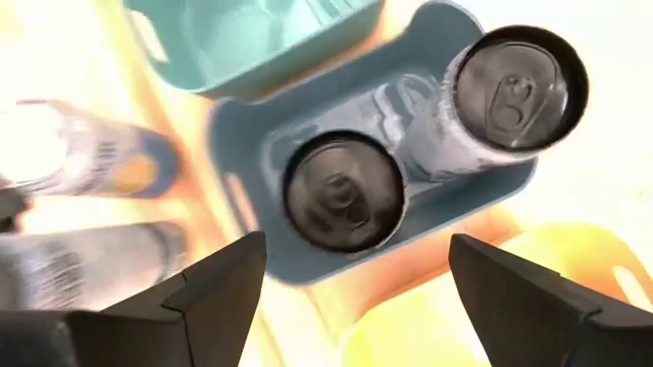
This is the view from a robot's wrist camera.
Prompt: Give me the in-plane correction for aiming the gripper at the silver soda can @ (506,110).
Response: The offset is 6.3 cm right and 3.7 cm up.

Prompt: Give the lateral move that would center the gripper on the silver-and-blue soda can @ (92,156).
Response: Probably 16.1 cm left.

Prompt: How far to go forward till I'm level with the silver-and-blue soda can @ (92,156)?
Response: 10.7 cm ahead.

